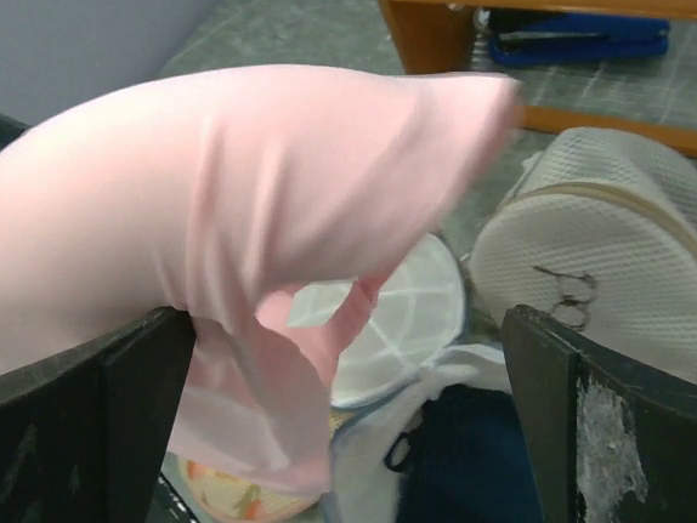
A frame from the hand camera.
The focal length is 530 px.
**Across the image, toward the blue stapler at (538, 38), which way does the soft pink fabric bra at (227, 185) need to go? Left or right?**
right

**Keeping the soft pink fabric bra at (227, 185) where it is, which way must the bag at (613, 245) be moved to reach it, right or left?**
left

**When the blue stapler at (538, 38) is the comparison point, does the bag at (613, 245) sit farther from the camera or closer to it?**
closer

**The soft pink fabric bra at (227, 185) stays where it is. Does the blue stapler at (538, 38) need to move up or down in the image to get there?**
down

